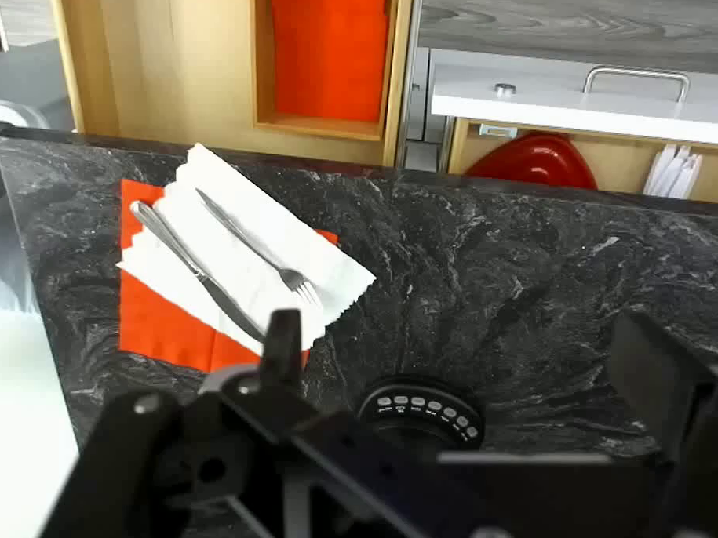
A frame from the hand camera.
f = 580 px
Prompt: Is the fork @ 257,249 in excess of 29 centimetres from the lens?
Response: Yes

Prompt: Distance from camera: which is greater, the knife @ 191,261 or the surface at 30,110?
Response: The more distant is the surface at 30,110.

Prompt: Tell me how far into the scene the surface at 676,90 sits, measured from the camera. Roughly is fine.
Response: Somewhere near 69 centimetres.

